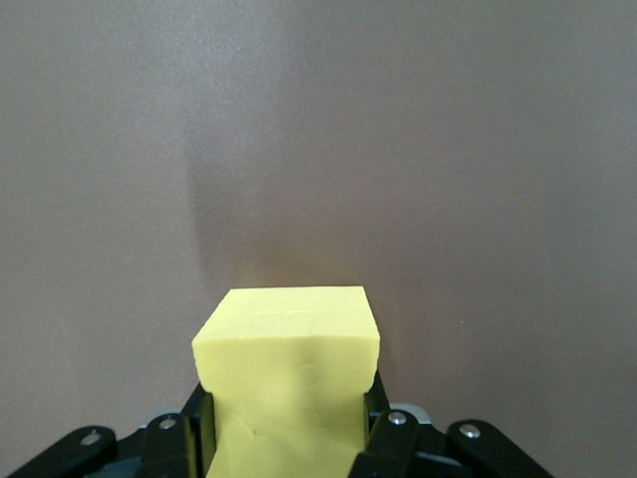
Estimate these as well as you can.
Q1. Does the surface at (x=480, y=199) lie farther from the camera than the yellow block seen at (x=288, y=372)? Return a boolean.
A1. true

